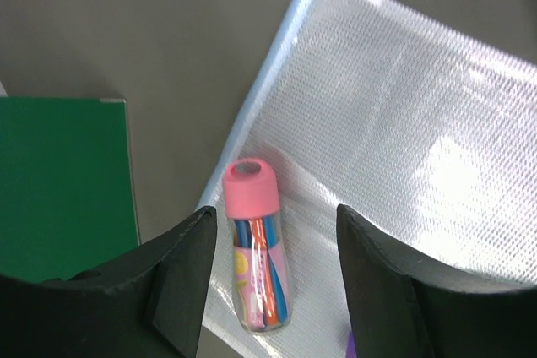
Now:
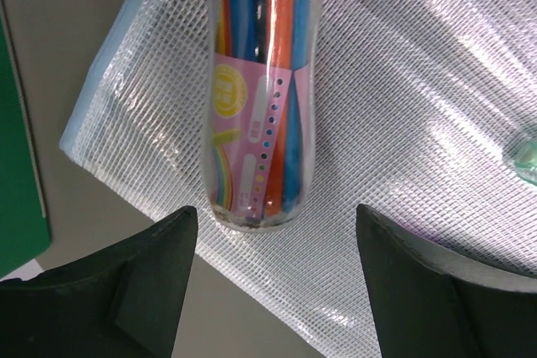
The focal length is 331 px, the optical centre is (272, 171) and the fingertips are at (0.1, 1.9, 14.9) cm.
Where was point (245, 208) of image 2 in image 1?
[254, 320]
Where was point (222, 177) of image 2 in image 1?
[242, 305]
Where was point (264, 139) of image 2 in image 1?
[258, 284]
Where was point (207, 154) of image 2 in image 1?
[234, 293]
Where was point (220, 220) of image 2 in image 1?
[245, 330]
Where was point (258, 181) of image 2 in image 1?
[259, 306]
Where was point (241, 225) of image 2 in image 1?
[254, 330]
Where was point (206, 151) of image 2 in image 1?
[234, 292]
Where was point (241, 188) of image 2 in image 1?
[251, 310]
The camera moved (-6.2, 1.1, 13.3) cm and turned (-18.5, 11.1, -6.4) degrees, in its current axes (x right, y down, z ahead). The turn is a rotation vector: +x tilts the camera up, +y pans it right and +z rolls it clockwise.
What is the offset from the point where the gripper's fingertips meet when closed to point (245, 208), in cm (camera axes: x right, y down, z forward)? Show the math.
Match in image 1: (254, 320)
Lens distortion: small
With the camera's turn undone = (254, 320) rotated by (18.5, -11.1, 6.4) degrees = (182, 201)
Disparity in x = 182 - 245 = -63 px
Pixels from centre = 182 - 272 = -90 px
Depth = (focal length · move right - pixels from centre · move ahead) / disparity = (331 · (-6.2) - (-90) · 13.3) / (-63) = (-2052.2 - (-1197)) / (-63) = -855.2 / (-63) = 13.6 cm
Right of the camera = (x - centre x) · depth / focal length = (245 - 272) · 13.6 / 331 = -1.1 cm
Down from the camera = (y - centre y) · depth / focal length = (208 - 171) · 13.6 / 331 = 1.5 cm
From the fingertips = (right, down, depth) - fingertips = (-1.1, 1.5, 13.6) - (0.1, 1.9, 14.9) = (-1.2, -0.4, -1.3) cm
Between the fingers? maybe
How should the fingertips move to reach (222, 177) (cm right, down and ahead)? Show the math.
Match in image 1: (242, 305)
Lens distortion: small
With the camera's turn undone = (242, 305) rotated by (18.5, -11.1, 6.4) degrees = (171, 187)
Disparity in x = 171 - 222 = -51 px
Pixels from centre = 171 - 272 = -101 px
Depth = (focal length · move right - pixels from centre · move ahead) / disparity = (331 · (-6.2) - (-101) · 13.3) / (-51) = (-2052.2 - (-1343.3)) / (-51) = -708.9 / (-51) = 13.9 cm
Right of the camera = (x - centre x) · depth / focal length = (222 - 272) · 13.9 / 331 = -2.1 cm
Down from the camera = (y - centre y) · depth / focal length = (177 - 171) · 13.9 / 331 = 0.3 cm
From the fingertips = (right, down, depth) - fingertips = (-2.1, 0.3, 13.9) - (0.1, 1.9, 14.9) = (-2.2, -1.6, -1.0) cm
Between the fingers? no
